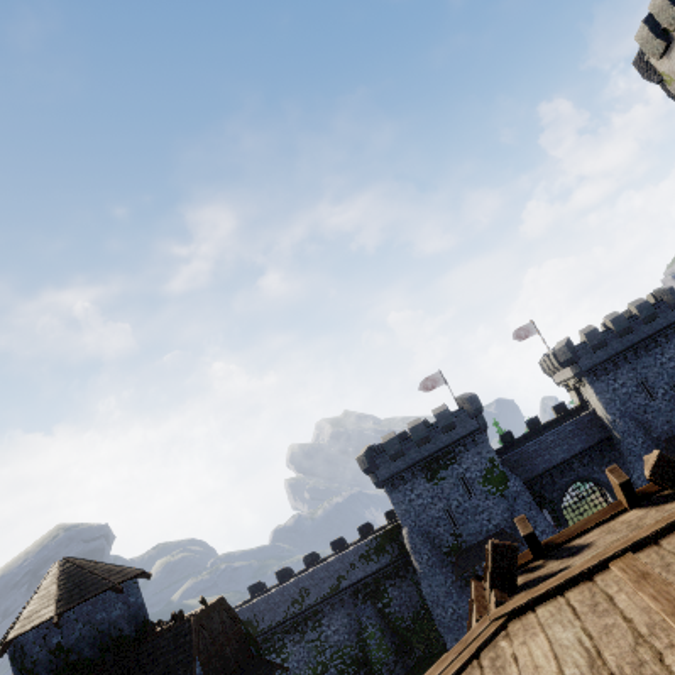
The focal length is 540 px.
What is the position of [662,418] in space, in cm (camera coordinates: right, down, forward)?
(2750, 664, 4406)

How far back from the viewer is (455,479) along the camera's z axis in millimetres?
47234

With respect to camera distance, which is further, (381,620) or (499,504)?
(381,620)

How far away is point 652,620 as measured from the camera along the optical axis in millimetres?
3825

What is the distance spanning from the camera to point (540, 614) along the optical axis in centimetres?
500

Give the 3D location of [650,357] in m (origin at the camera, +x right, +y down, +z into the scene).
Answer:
(27.29, 1.61, 44.88)

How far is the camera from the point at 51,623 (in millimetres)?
26165

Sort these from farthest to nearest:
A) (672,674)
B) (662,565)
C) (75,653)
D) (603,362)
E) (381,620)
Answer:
(381,620), (603,362), (75,653), (662,565), (672,674)

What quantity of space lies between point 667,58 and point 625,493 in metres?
28.0

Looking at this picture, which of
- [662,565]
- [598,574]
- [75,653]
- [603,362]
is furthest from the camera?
[603,362]

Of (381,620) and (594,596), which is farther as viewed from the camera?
(381,620)

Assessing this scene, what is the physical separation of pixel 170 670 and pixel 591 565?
24688mm

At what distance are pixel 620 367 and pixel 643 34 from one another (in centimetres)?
2876

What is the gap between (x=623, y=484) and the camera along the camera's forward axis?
19.8 ft

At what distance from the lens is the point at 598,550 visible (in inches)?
220

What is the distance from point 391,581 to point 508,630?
48.9 m

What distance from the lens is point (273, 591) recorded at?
5204 centimetres

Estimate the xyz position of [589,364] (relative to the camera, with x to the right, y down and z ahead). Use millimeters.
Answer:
(22066, 2160, 45517)

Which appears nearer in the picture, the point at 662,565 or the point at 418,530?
the point at 662,565

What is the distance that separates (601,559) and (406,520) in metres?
44.7

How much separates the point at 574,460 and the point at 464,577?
13861 mm

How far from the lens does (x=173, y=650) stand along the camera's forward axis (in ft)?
83.9

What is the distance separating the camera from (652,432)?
44.1 metres
